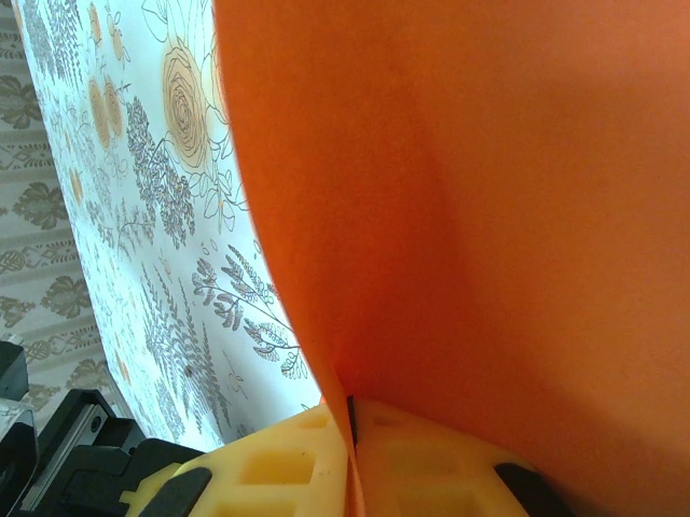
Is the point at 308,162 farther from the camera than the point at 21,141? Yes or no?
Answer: no
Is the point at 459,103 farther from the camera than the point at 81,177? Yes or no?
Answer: no
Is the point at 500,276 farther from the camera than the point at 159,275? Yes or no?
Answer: no
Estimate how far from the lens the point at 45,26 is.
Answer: 32.9 cm
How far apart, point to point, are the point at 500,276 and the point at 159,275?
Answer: 20.5 cm
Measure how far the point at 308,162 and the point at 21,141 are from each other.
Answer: 68.3 cm
